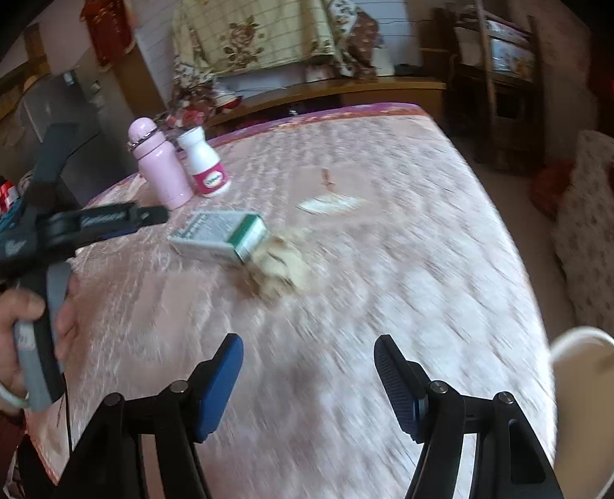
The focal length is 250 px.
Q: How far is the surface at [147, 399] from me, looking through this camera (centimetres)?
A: 6.3 centimeters
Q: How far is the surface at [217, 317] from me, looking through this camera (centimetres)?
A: 19.6 centimeters
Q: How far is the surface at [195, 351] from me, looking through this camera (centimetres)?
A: 17.6 centimeters
